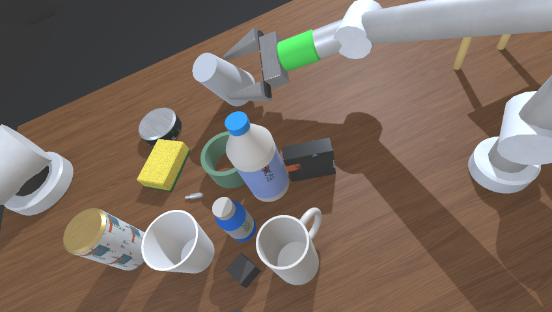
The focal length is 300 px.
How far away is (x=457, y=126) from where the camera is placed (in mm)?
507

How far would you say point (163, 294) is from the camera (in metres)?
0.470

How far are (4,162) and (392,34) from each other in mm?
676

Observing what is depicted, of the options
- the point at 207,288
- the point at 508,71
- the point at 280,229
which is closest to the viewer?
the point at 280,229

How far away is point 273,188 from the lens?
476 mm

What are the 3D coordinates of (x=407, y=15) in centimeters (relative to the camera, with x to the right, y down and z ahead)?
(16.5, -17.7, 37.7)

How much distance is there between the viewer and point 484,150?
44.0 centimetres

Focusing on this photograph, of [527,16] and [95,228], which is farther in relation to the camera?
[95,228]

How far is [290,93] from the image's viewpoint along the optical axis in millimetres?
631

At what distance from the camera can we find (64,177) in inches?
24.45

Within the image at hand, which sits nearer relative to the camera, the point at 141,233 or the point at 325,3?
the point at 141,233

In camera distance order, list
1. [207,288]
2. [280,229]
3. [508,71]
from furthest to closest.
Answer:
1. [508,71]
2. [207,288]
3. [280,229]

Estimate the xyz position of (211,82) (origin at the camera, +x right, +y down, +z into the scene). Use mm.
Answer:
(-115, -131, 536)

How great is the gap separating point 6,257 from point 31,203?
0.109 metres

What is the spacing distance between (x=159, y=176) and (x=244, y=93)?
21.8cm

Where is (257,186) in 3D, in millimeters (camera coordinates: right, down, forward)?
(-29, 47, 461)

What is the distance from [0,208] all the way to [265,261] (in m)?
1.845

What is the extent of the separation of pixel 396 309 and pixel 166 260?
329 mm

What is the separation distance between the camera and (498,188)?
42.7 cm

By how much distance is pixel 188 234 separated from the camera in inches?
19.35

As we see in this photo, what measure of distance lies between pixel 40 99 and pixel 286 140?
7.012ft

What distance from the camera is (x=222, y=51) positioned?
2.489 feet

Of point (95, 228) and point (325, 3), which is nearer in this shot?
point (95, 228)
